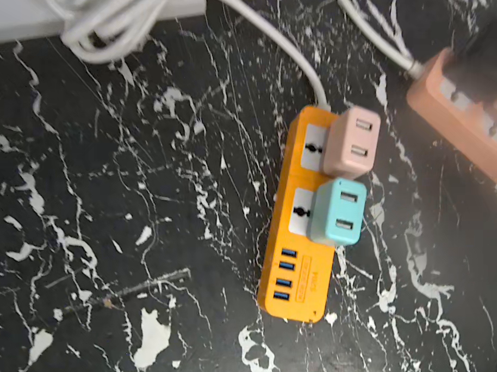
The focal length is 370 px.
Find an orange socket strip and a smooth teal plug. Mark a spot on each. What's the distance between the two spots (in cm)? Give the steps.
Orange socket strip: at (296, 271), depth ~ 27.9 cm
Smooth teal plug: at (335, 221), depth ~ 24.3 cm
Difference across the image ~ 4.3 cm
Depth difference = 27.9 - 24.3 = 3.6 cm
Total distance = sqrt(difference across the image**2 + depth difference**2) = sqrt(4.3**2 + 3.6**2) = 5.6 cm
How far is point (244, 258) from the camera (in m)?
0.299
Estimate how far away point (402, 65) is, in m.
0.343
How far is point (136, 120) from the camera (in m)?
0.280
